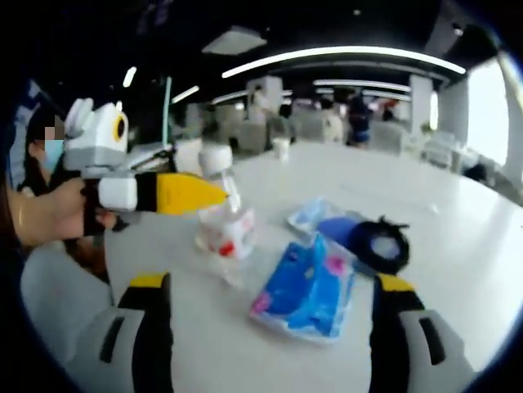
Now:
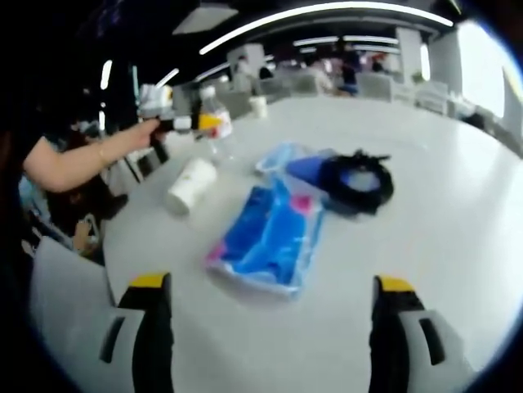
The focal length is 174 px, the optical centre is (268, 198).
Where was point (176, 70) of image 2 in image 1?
[196, 88]
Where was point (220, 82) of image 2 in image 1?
[235, 109]
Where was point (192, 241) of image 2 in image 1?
[224, 288]
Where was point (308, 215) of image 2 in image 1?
[342, 277]
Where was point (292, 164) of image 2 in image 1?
[323, 224]
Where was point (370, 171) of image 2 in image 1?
[391, 238]
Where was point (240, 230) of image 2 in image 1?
[281, 286]
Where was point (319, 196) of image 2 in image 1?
[351, 260]
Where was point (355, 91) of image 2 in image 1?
[367, 138]
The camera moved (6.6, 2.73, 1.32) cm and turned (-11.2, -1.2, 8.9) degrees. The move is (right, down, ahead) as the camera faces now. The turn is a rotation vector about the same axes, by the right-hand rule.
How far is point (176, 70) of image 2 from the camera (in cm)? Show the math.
In image 1: (196, 88)
Lens distortion: too large to triangulate
Estimated depth ≈ 337.2 cm
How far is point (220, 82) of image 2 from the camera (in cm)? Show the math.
In image 1: (235, 109)
Lens distortion: too large to triangulate
Estimated depth ≈ 378.8 cm
